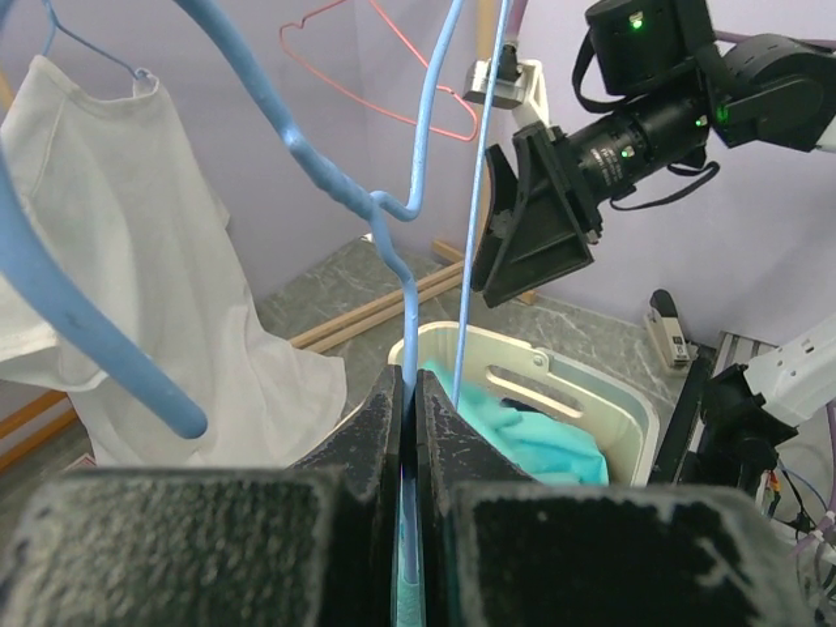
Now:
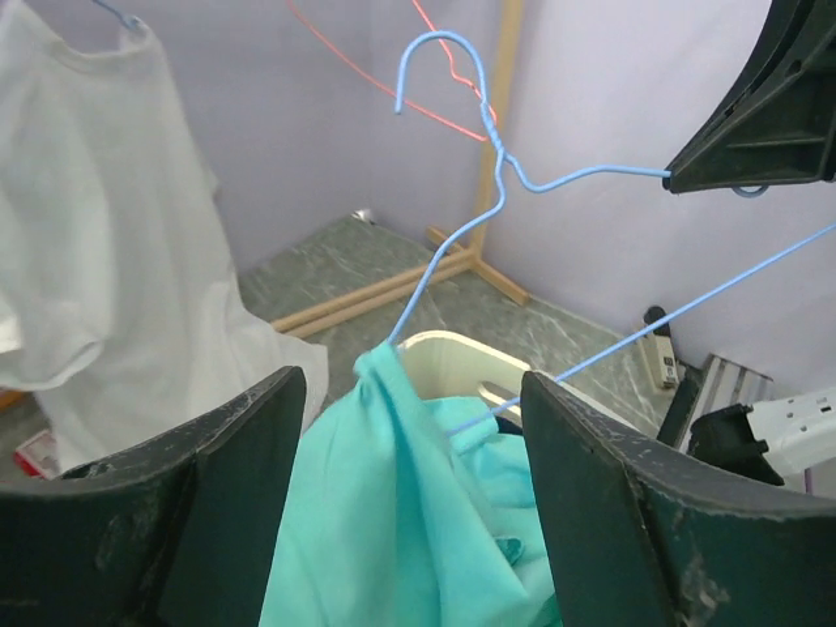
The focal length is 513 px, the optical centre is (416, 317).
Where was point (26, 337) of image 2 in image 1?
[61, 337]
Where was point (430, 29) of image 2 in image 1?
[416, 56]
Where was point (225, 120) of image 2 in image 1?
[232, 157]
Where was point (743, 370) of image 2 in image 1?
[757, 343]
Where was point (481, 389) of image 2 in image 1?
[487, 373]
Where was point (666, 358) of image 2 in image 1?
[675, 337]
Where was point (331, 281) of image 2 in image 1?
[344, 299]
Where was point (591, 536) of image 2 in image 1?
on the gripper
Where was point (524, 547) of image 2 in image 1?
hidden
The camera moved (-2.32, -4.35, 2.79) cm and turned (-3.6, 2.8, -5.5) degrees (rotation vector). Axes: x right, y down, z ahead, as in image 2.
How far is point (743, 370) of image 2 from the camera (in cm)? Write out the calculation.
Same point in image 1: (757, 343)
Lens distortion: small
Without the rotation = (757, 343) rotated by (3.6, -2.8, 5.5) degrees = (719, 341)
Disparity in y = 341 − 370 = -29 px
Pixels from centre = 341 − 317 = 24 px
Depth = (focal length × move down − pixels from centre × move ahead) / disparity = (513 × (-4.35) − 24 × 2.79) / (-29) = (-2231.55 − 66.96) / (-29) = -2298.51 / (-29) = 79.3 cm
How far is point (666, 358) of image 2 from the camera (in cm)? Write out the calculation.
Same point in image 1: (675, 337)
Lens distortion: small
Without the rotation = (675, 337) rotated by (3.6, -2.8, 5.5) degrees = (642, 328)
Disparity in y = 328 − 358 = -30 px
Pixels from centre = 328 − 317 = 11 px
Depth = (focal length × move down − pixels from centre × move ahead) / disparity = (513 × (-4.35) − 11 × 2.79) / (-30) = (-2231.55 − 30.69) / (-30) = -2262.24 / (-30) = 75.4 cm
